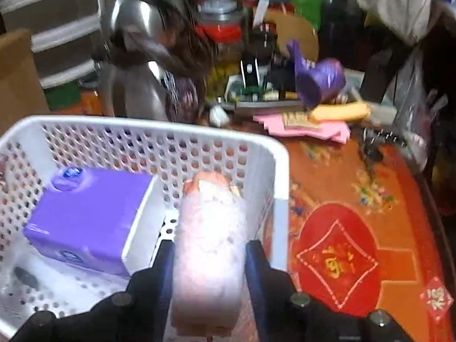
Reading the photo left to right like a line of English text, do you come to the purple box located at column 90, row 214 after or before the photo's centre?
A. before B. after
A
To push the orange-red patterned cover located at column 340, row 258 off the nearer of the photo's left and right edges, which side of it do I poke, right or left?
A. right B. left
B
